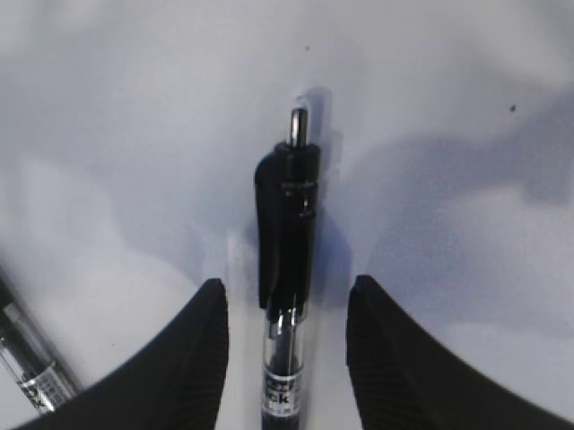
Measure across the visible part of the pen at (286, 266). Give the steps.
Actual size ≈ 1.4 cm
Edges: (258, 265), (311, 268)
Size in the image = sqrt((311 - 258)^2 + (268 - 265)^2) = 53 px
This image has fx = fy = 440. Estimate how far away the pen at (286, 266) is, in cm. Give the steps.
Depth = focal length * actual size / size in the image = 440 * 1.4 / 53 = 11.6 cm
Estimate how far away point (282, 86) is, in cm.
10.6
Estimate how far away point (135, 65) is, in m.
0.107
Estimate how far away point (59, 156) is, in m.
0.118
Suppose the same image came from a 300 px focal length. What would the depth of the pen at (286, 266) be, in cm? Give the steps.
Depth = focal length * actual size / size in the image = 300 * 1.4 / 53 = 7.9 cm
